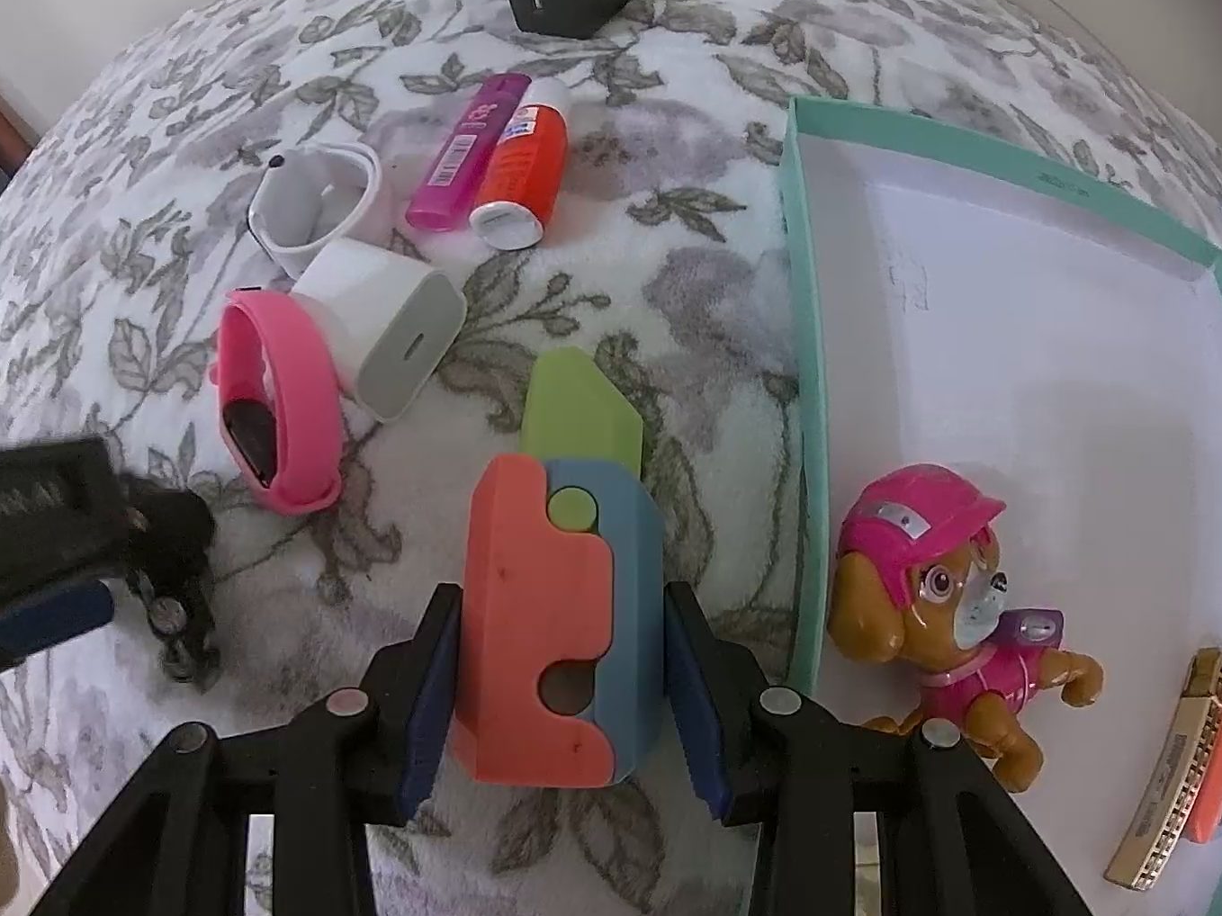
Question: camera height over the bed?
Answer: 13.6 centimetres.

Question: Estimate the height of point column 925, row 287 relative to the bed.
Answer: 0.0 centimetres.

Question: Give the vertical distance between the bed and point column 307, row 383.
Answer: 3.6 centimetres.

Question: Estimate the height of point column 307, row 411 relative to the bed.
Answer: 3.5 centimetres.

